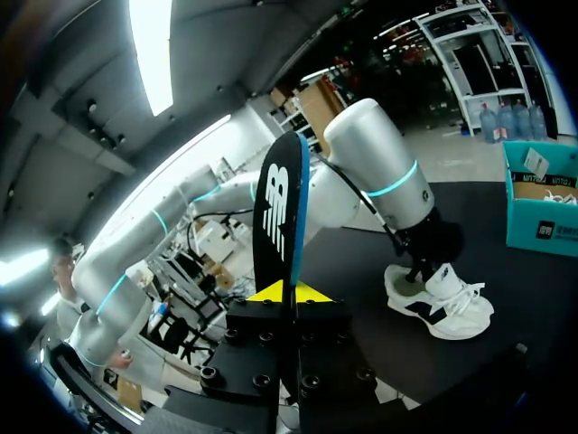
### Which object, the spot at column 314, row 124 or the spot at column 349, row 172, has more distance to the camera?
the spot at column 314, row 124

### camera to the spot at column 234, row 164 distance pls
4.61 meters

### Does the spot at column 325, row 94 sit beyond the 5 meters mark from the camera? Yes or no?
no

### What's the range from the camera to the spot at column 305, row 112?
3.55 meters

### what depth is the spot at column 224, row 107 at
4.33 meters

